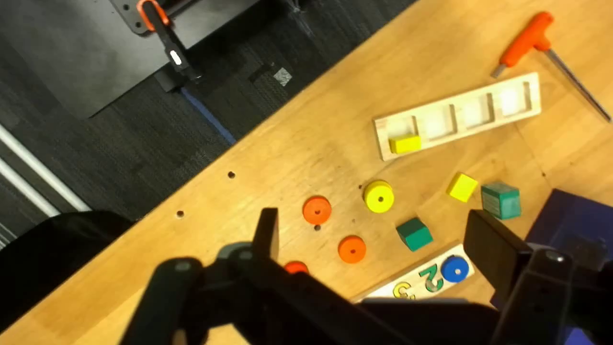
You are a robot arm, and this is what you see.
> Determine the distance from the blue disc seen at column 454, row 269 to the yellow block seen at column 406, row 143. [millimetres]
around 196 millimetres
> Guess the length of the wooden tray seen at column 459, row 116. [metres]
around 0.220 metres
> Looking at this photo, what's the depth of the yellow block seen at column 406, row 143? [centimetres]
around 42.1 centimetres
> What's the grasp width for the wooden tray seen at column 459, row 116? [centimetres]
around 5.5 centimetres
